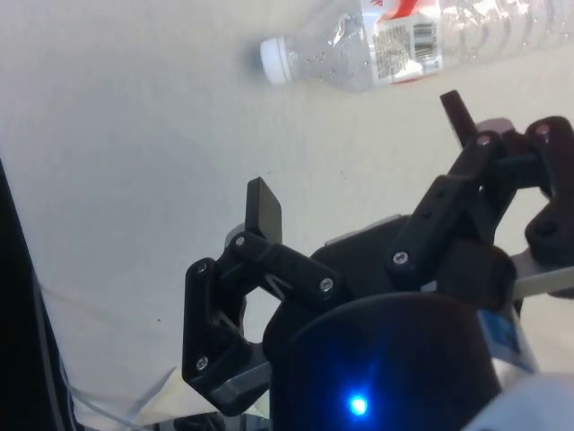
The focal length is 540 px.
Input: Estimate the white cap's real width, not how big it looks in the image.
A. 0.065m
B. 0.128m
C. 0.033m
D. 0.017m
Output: D
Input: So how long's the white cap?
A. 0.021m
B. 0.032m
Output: B
